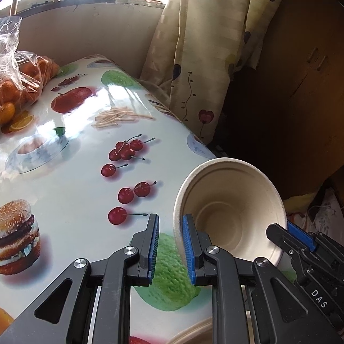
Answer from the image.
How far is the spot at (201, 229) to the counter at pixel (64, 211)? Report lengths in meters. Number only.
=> 0.151
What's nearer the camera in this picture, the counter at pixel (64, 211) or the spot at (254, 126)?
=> counter at pixel (64, 211)
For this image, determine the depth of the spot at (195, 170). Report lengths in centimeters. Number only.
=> 14.8
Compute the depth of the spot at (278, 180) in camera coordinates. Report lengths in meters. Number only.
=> 0.732
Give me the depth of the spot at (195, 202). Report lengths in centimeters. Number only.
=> 16.2
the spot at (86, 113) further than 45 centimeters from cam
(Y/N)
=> N.
